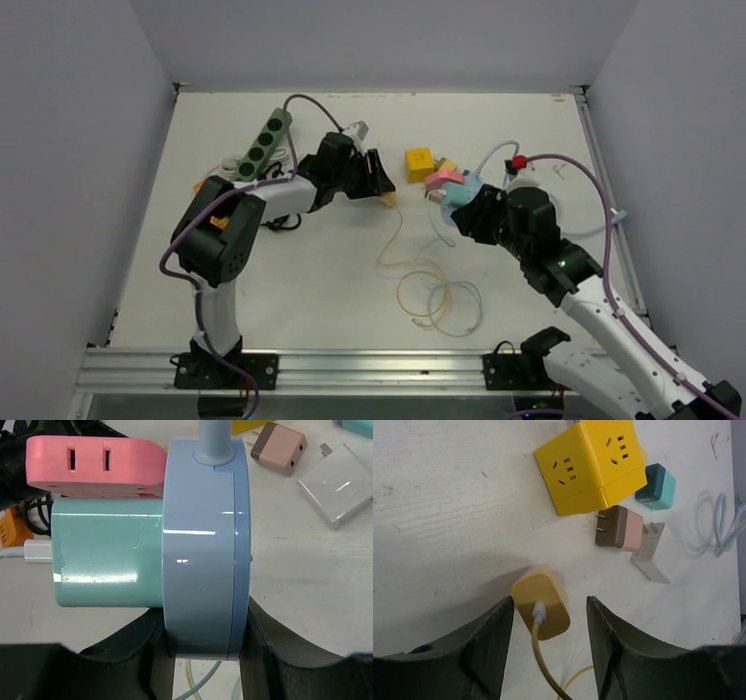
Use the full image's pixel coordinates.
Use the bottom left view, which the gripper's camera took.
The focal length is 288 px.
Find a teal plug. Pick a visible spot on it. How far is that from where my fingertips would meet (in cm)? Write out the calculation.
Where the fingertips would meet: at (207, 597), depth ≈ 14.9 cm
Teal plug: at (103, 559), depth ≈ 10.1 cm
Forward = object depth - fingertip depth = 10.1 - 14.9 = -4.8 cm
Right of the fingertips ≈ -3.6 cm
Down from the fingertips ≈ -1.9 cm
Total distance = sqrt(forward^2 + right^2 + down^2) = sqrt((-4.8)^2 + (-3.6)^2 + (-1.9)^2) = 6.3 cm
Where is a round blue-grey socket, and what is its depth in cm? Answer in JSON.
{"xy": [205, 544], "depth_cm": 8.8}
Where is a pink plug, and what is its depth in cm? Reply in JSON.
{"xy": [92, 467], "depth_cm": 10.1}
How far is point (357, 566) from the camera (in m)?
0.270
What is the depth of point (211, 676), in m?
0.332
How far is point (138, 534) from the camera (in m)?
0.100
